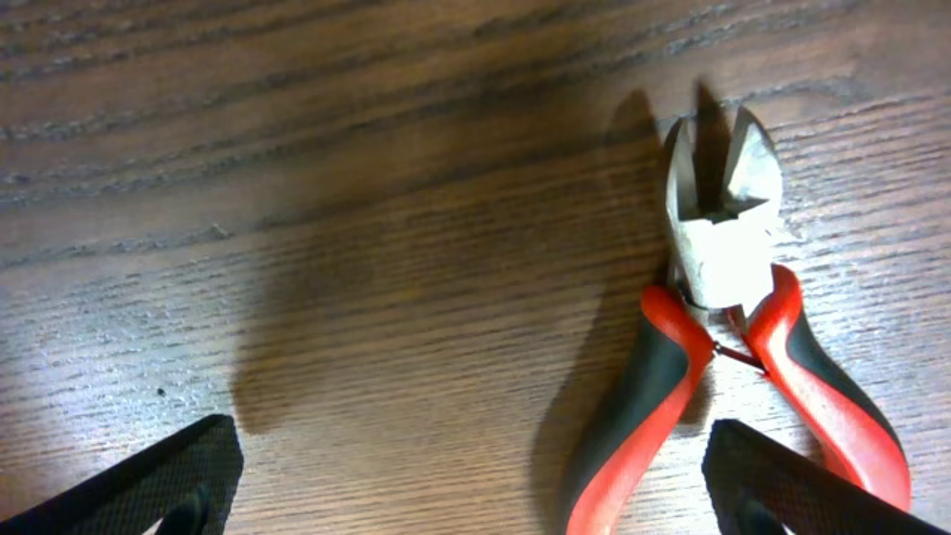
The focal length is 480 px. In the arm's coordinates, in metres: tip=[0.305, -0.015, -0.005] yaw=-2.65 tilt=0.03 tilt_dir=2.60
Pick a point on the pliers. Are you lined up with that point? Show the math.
Pliers: at (728, 280)
Spot straight below the gripper: (470, 420)
Offset right in the picture ≈ 0.039 m
Offset up in the picture ≈ 0.039 m
Picture right, in the arm's axes = (cos(yaw), sin(yaw)) = (cos(-2.65), sin(-2.65)) = (-0.882, -0.472)
Picture up, in the arm's axes = (-sin(yaw), cos(yaw)) = (0.472, -0.882)
Move = offset right · picture right + offset up · picture up = 0.039 · (-0.882, -0.472) + 0.039 · (0.472, -0.882) = (-0.016, -0.053) m
Goal = tip + move = (0.305, -0.015) + (-0.016, -0.053) = (0.289, -0.068) m
Length of the move = √((-0.016)² + (-0.053)²) = 0.055 m
Lined up (within 0.02 m)? 0.055 ≥ 0.02, so no
